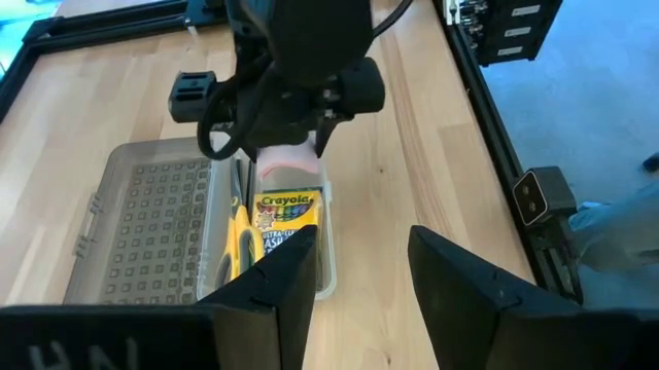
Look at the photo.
The yellow-handled scissors at (239, 231) has a depth from the camera of thirty-three centimetres.
The depth of the surface at (269, 294) is six centimetres.
The surface at (574, 71) has a depth from the camera of one hundred forty-eight centimetres.
The surface at (72, 255) is at a depth of forty centimetres.
Looking through the camera, the surface at (30, 294) is about thirty-eight centimetres away.
Between the surface at (318, 14) and the surface at (482, 84), the one closer to the camera is the surface at (318, 14).
The camera sees the surface at (134, 140) at a depth of forty-eight centimetres.
